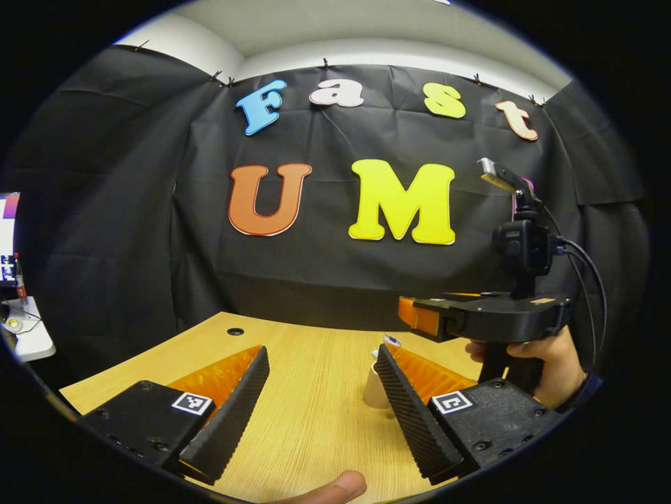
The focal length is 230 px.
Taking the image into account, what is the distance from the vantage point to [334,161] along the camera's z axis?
2.253 feet

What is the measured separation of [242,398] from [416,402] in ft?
0.273

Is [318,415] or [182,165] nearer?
[318,415]

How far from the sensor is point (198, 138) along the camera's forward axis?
636mm

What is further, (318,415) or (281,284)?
(281,284)

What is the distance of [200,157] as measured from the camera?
25.35 inches

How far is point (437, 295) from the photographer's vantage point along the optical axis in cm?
63.3

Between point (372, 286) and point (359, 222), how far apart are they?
21.8 centimetres

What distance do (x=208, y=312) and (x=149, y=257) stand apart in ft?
1.020

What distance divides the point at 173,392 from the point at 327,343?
526 millimetres

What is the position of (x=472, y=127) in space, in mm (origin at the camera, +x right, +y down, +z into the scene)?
(554, -564, 633)

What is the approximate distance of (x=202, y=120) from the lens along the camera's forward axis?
2.098 feet

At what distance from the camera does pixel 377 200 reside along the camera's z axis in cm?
66.2

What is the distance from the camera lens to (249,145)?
27.71 inches

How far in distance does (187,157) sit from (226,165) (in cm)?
17.0

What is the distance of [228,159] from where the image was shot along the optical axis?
699mm

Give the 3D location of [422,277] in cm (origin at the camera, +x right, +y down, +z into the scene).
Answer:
(26.4, 8.6, 63.8)

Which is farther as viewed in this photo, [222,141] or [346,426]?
[222,141]

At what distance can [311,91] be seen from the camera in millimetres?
698

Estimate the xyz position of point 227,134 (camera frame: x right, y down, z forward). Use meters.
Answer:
(-0.419, -0.531, 0.695)

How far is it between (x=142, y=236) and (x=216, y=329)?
420mm
